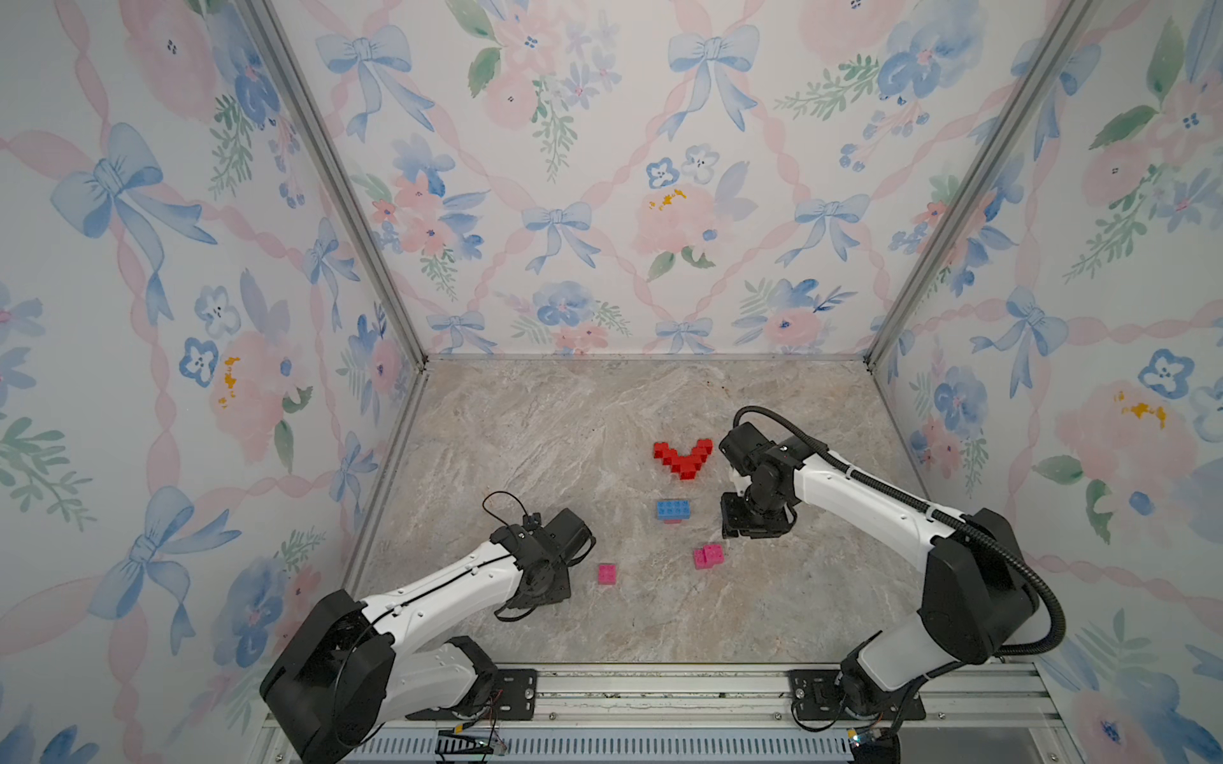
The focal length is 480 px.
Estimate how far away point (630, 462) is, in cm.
103.6
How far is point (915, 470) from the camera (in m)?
1.074
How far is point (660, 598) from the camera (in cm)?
85.9
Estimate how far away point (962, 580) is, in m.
0.434
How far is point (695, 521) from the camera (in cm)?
95.1
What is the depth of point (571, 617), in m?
0.835
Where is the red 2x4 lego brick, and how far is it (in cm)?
(680, 463), 100.9 cm
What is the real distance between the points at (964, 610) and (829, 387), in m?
0.804
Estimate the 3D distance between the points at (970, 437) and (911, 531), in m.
0.600
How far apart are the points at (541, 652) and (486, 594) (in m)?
0.319
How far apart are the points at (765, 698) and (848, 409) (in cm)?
66.5
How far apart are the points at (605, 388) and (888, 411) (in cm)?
70.6
